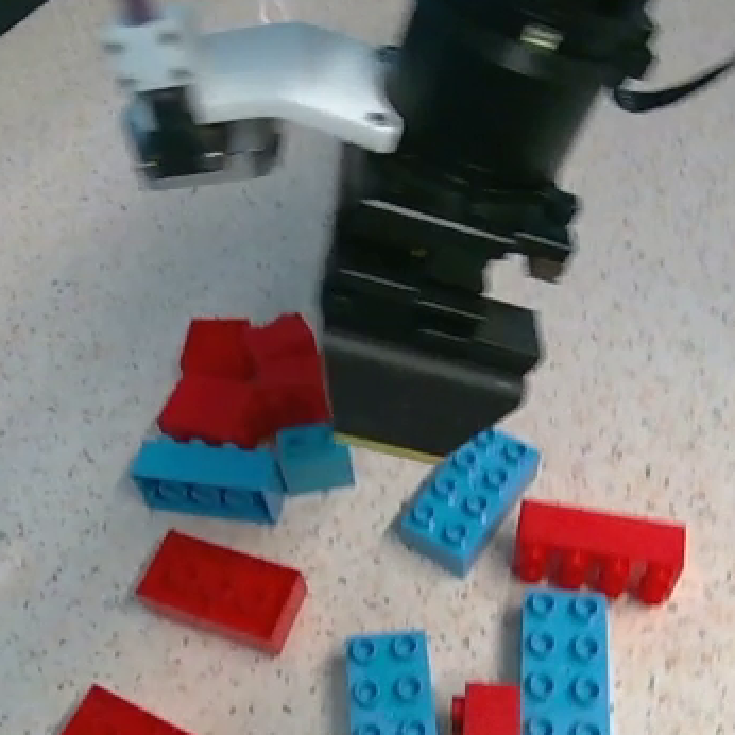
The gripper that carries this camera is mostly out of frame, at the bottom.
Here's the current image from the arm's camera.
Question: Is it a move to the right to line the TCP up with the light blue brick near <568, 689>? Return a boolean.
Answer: true

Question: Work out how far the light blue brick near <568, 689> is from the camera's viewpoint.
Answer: 30.1cm

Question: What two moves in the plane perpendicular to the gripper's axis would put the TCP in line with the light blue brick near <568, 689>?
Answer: right: 8.2cm, down: 15.4cm

